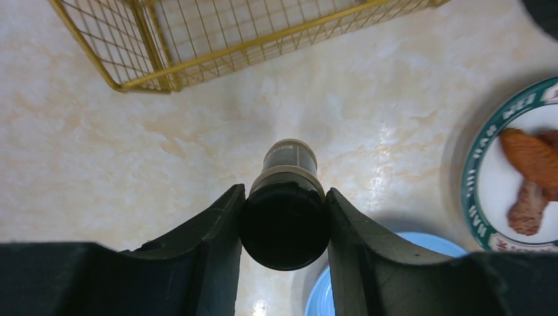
> Tell me how far it is between the spot at pixel (71, 191) and the spot at pixel (433, 191). (Unit: centimetres) Roughly is fine. Spell it out.
Thirty-eight centimetres
> Range to the spot at pixel (71, 191), in centimetres? Roughly is fine. Spell it out.
Twenty-nine centimetres
> How far is the spot at pixel (31, 227) away from the spot at pixel (108, 48), in centimetres? Roughly is fine. Spell it out.
Twenty centimetres
> Estimate the distance from the camera to the spot at pixel (108, 48). (Unit: centimetres) Roughly is fine. Spell it out.
Twenty-six centimetres
> Find the depth of the spot at pixel (216, 195). (Unit: centimetres) Roughly is fine. Spell it out.
Twenty-nine centimetres
